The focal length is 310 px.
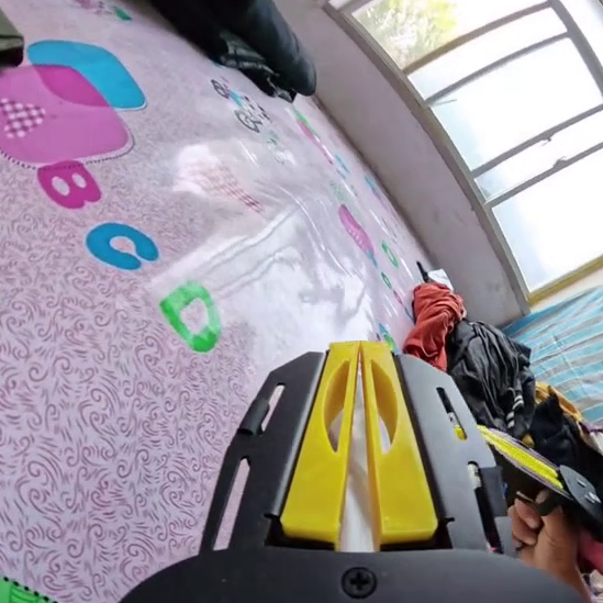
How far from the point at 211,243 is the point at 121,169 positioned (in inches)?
5.38

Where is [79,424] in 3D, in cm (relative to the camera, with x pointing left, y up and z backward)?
(14.6, -7.1, -16.2)

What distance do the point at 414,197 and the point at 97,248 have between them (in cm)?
280.6

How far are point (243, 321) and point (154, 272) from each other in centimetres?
11.1

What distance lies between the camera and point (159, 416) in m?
0.214

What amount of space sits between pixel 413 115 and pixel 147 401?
9.605 feet

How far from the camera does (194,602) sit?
0.122 feet

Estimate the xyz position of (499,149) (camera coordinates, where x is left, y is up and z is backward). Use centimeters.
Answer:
(-180.1, 152.7, -240.3)

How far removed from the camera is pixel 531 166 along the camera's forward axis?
2352mm

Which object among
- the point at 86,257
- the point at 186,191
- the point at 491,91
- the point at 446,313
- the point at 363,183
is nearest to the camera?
the point at 86,257

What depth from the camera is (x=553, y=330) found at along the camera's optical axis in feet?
7.225

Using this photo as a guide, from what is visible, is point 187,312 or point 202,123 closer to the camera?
point 187,312

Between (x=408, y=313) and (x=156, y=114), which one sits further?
(x=408, y=313)

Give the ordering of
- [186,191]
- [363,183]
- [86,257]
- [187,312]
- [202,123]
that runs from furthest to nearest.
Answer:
1. [363,183]
2. [202,123]
3. [186,191]
4. [187,312]
5. [86,257]

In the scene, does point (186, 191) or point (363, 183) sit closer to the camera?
point (186, 191)

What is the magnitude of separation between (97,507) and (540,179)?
357.6 centimetres

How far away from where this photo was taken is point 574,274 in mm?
2536

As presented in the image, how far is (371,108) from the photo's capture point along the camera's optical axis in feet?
7.949

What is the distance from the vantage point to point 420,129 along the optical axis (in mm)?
2378

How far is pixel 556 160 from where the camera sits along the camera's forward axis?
2.221 meters

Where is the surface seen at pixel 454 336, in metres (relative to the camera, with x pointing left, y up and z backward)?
(-0.559, -0.119, -1.042)

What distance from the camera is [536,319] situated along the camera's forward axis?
2.477 m

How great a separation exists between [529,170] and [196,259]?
10.917ft
